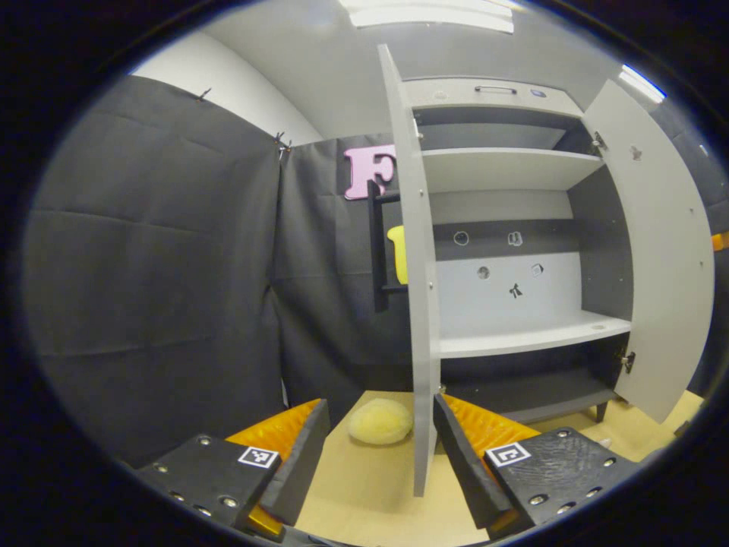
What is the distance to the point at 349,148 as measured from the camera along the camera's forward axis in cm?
108.1

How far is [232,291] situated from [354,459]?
74.8cm

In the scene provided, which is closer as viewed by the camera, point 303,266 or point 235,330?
point 235,330

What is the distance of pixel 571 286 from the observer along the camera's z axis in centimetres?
56.6

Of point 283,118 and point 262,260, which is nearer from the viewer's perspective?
point 262,260

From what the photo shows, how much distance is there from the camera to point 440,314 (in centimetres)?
70.5

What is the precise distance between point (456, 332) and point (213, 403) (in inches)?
32.39

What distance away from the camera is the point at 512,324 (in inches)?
24.82

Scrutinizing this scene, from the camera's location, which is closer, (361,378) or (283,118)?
(361,378)

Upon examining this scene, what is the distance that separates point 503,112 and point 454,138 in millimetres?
201

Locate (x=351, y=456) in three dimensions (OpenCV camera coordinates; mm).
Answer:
(-47, 555, 473)

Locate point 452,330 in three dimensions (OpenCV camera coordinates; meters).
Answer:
(0.231, 0.173, 0.598)

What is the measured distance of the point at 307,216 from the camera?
1.037 metres

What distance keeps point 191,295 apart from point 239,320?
0.226 meters

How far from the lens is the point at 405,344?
2.924 feet

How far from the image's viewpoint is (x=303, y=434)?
9.2 cm

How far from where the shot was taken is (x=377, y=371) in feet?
3.003

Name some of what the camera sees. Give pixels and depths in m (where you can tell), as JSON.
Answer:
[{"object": "wooden table", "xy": [365, 486]}, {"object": "grey cabinet", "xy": [502, 163], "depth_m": 0.472}]
